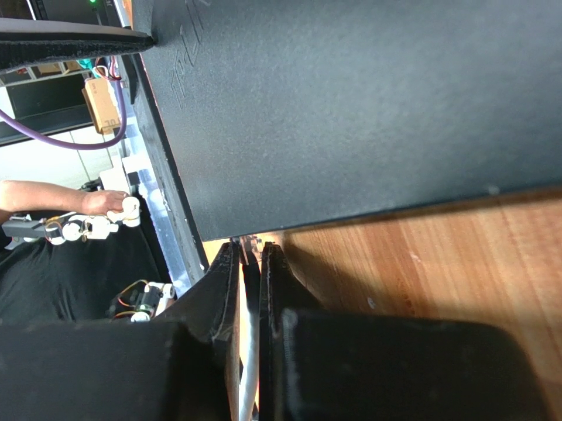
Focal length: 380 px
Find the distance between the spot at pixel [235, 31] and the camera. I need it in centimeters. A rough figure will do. Estimated at 7 centimeters.
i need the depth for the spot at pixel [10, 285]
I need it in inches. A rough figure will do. About 34 inches from the camera.
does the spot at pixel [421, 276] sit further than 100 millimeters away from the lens nope
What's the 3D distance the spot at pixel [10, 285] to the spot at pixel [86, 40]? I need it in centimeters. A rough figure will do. My estimate is 98 centimeters.
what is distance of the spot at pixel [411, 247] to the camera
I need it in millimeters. Its depth is about 79 millimeters.
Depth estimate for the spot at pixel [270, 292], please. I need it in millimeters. The spot at pixel [270, 292] sits about 94 millimeters away.
